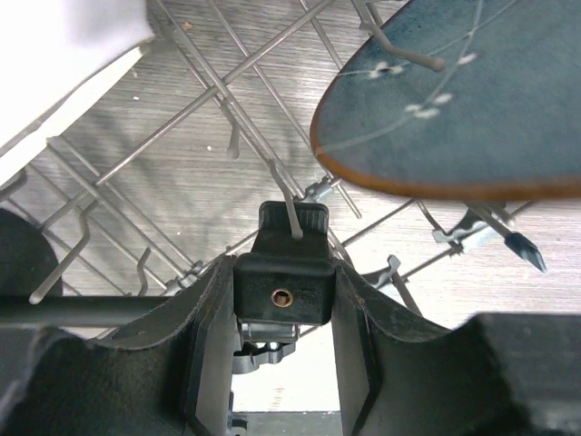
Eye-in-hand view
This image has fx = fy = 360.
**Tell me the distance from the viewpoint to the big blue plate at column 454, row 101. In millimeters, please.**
~114 mm

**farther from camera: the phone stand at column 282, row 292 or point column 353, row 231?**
point column 353, row 231

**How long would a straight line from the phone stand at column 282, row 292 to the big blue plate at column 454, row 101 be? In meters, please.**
~0.087 m

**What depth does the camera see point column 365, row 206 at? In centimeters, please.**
~28.2 cm

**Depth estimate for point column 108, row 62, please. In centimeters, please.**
~8.6 cm

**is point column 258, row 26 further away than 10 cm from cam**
yes

